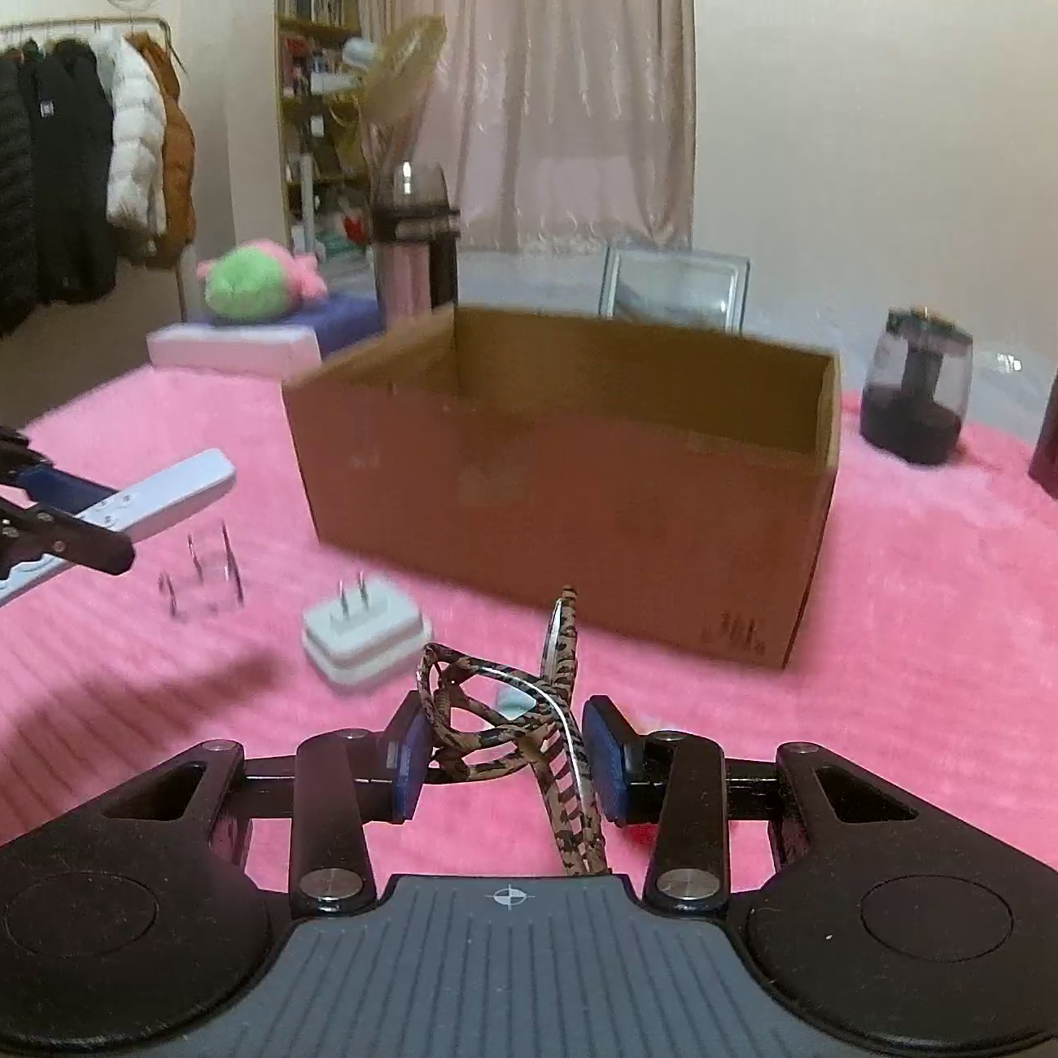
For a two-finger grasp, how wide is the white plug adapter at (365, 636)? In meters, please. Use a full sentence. Edge to edge, the white plug adapter at (365, 636) spans 0.066 m.
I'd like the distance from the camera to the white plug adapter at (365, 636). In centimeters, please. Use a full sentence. Looking through the camera, the white plug adapter at (365, 636) is about 30.8 cm away.
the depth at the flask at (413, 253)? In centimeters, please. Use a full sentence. The flask at (413, 253) has a depth from the camera of 73.1 cm.
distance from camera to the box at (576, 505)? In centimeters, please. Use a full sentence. The camera sees the box at (576, 505) at a depth of 30.7 cm.
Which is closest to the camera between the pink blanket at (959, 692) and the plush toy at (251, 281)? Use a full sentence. Comparing the pink blanket at (959, 692) with the plush toy at (251, 281), the nearer to the camera is the pink blanket.
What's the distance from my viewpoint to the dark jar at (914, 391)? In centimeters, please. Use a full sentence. The distance from the camera to the dark jar at (914, 391) is 50.9 cm.
